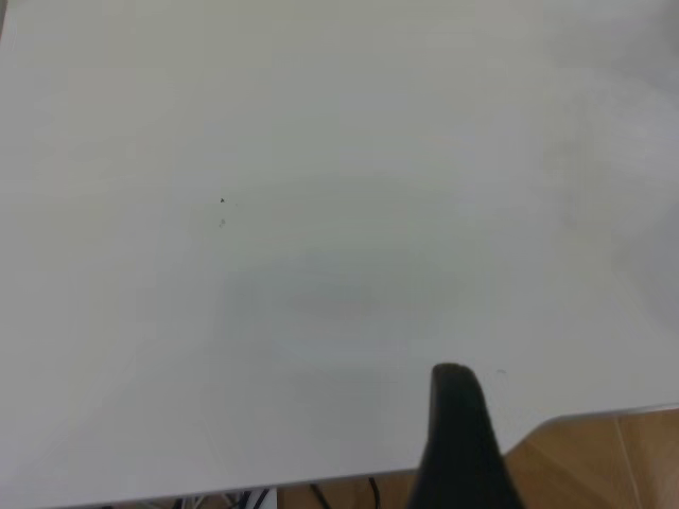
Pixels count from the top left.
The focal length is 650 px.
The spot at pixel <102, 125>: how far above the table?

Its height is 0 mm.

